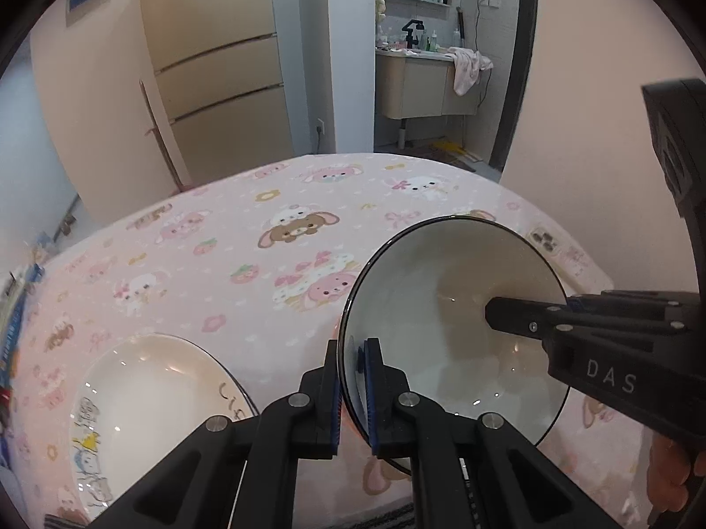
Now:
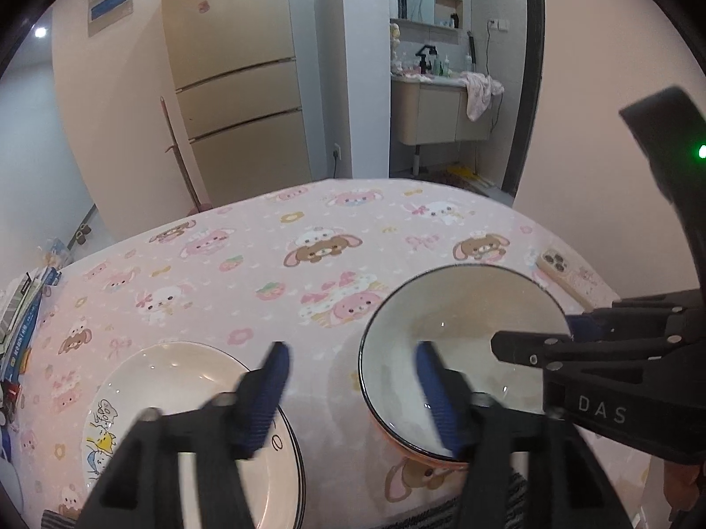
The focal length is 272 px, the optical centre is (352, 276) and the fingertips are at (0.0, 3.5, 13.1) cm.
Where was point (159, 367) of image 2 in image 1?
[129, 362]
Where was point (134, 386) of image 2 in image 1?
[110, 382]
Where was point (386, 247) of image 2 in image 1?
[364, 225]
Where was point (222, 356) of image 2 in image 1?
[189, 347]
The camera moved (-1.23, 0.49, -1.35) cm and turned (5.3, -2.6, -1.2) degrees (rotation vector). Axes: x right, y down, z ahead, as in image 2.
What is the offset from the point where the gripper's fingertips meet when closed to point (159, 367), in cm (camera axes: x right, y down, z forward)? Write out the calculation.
In image 1: (129, 362)
Lens distortion: too large to triangulate
Estimated depth: about 18.3 cm
Right of the camera: about -16.9 cm
Down from the camera: about 8.0 cm
Offset = (right, down, depth) - fingertips = (-16.9, 8.0, 18.3) - (0.0, 3.5, 13.1) = (-16.9, 4.5, 5.2) cm
Between the fingers? no
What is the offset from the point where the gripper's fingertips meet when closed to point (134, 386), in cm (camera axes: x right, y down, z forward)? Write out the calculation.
In image 1: (110, 382)
Lens distortion: too large to triangulate
Estimated depth: about 17.1 cm
Right of the camera: about -19.9 cm
Down from the camera: about 10.0 cm
Offset = (right, down, depth) - fingertips = (-19.9, 10.0, 17.1) - (0.0, 3.5, 13.1) = (-19.9, 6.5, 4.0) cm
Between the fingers? no
